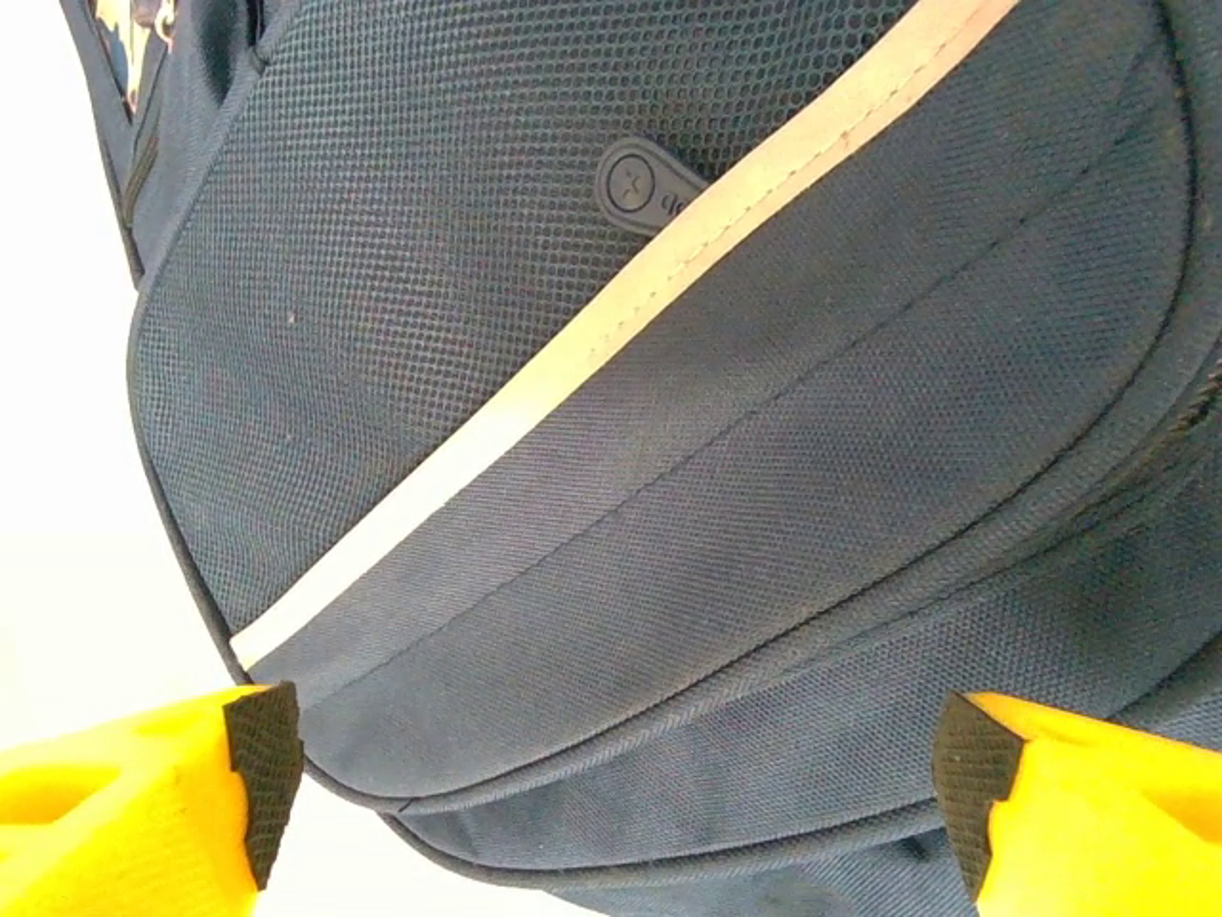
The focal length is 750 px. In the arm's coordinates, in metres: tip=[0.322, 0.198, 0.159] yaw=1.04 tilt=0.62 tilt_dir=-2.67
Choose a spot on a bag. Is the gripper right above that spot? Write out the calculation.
Bag: at (650, 440)
Going straight down, the gripper lands at: (721, 640)
Error right in the picture ≈ -0.014 m
Error up in the picture ≈ 0.031 m
Picture right, in the arm's axes = (cos(yaw), sin(yaw)) = (cos(1.04), sin(1.04)) = (0.506, 0.862)
Picture up, in the arm's axes = (-sin(yaw), cos(yaw)) = (-0.862, 0.506)
Move = error right × picture right + error up × picture up = -0.014 × (0.506, 0.862) + 0.031 × (-0.862, 0.506) = (-0.034, 0.004) m
New position = tip + move = (0.322, 0.198) + (-0.034, 0.004) = (0.288, 0.202) m
Distance to move = √((-0.034)² + 0.004²) = 0.034 m
Lined up (within 0.02 m)? 0.034 ≥ 0.02, so no
